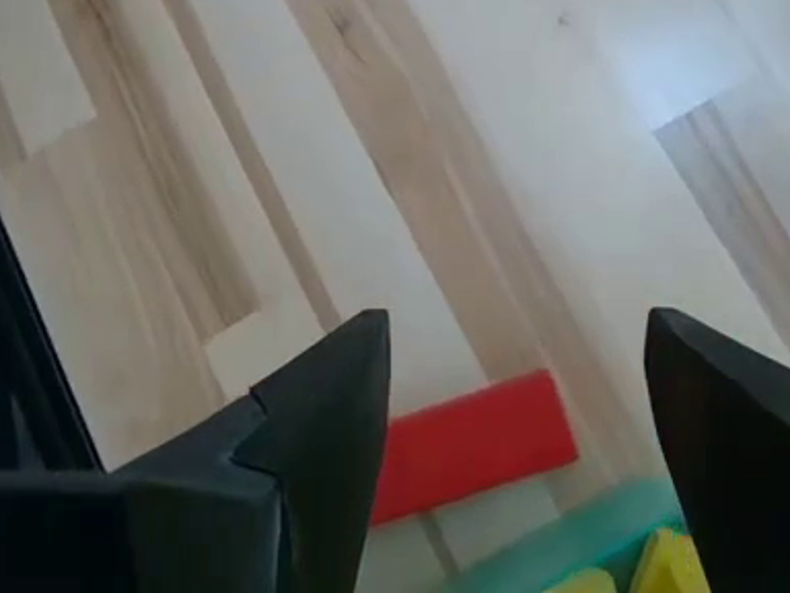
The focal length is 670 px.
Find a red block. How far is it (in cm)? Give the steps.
Location: (486, 439)
Endpoints: (448, 402), (476, 490)
Apparent span = sqrt((476 - 448)**2 + (490 - 402)**2) = 92 px
True span ~ 2.9 cm
Depth = focal length * true span / apparent span = 670 * 2.9 / 92 = 21.1 cm
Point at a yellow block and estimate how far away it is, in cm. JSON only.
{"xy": [669, 548], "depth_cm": 20.0}
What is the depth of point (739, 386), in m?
0.076
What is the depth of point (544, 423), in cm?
21.0
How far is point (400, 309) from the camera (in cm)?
23.2
